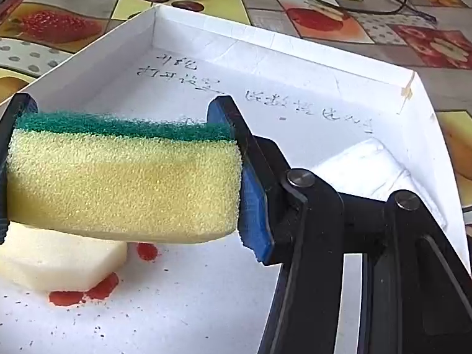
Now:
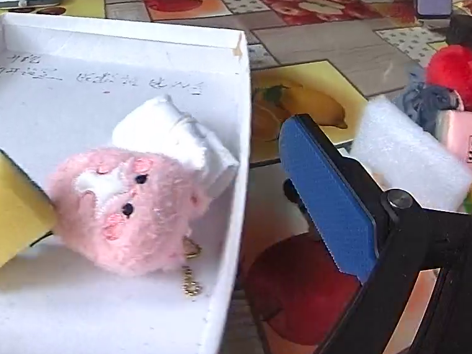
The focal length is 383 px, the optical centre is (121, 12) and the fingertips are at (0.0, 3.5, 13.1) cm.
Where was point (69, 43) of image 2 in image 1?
[231, 52]
